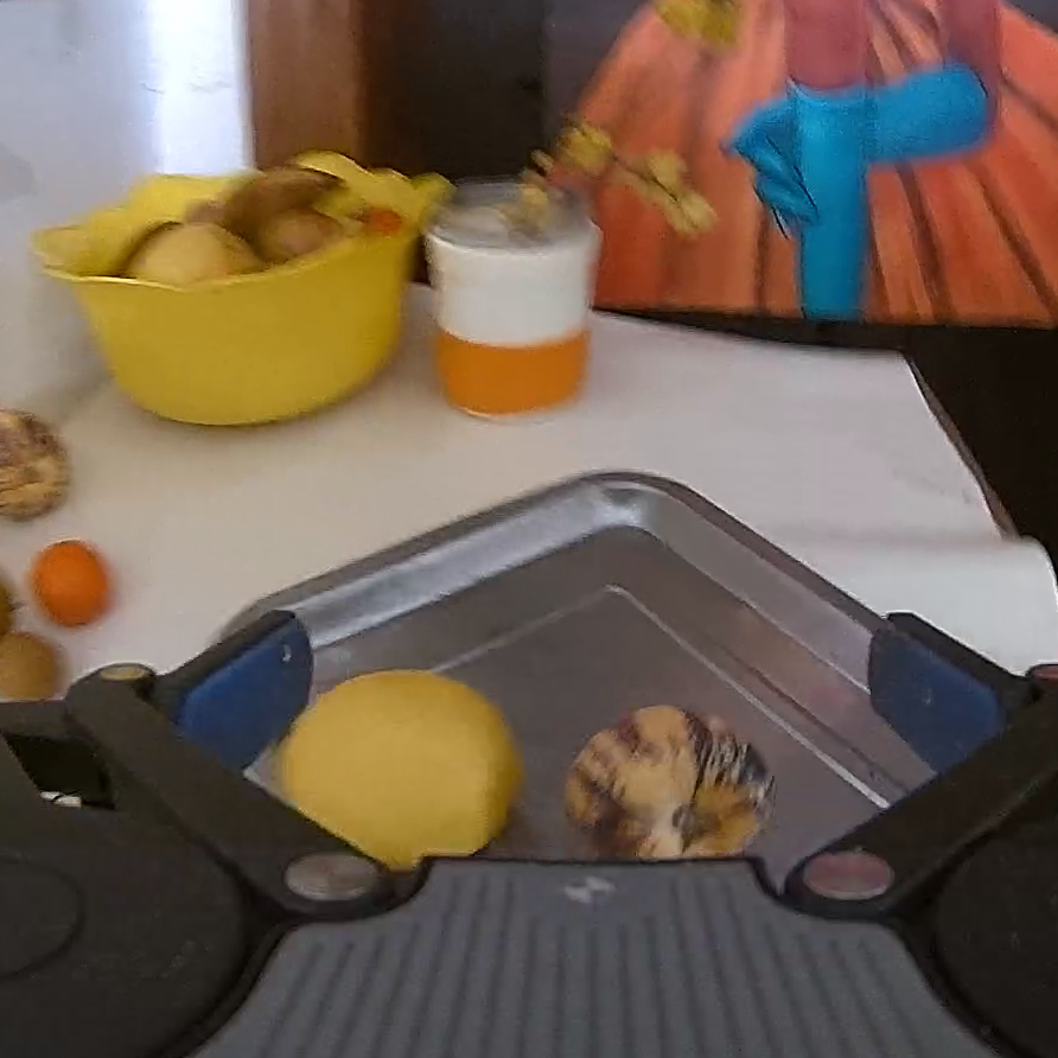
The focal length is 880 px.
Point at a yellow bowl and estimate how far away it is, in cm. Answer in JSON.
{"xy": [275, 342], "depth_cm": 38.7}
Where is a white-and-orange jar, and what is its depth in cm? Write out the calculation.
Pixel: (512, 288)
Opposite edges: (434, 298), (592, 298)
Apparent size = 592 - 434 = 158 px
Real size ≈ 7.8 cm
Distance from the camera = focal length · real size / apparent size = 880 · 7.8 / 158 = 43.4 cm
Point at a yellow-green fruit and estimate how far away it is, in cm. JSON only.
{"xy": [407, 765], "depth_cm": 20.4}
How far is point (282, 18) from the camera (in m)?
0.486
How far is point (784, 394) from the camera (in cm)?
48.6
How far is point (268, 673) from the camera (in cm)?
12.3
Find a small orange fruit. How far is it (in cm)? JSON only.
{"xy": [64, 578], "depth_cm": 28.8}
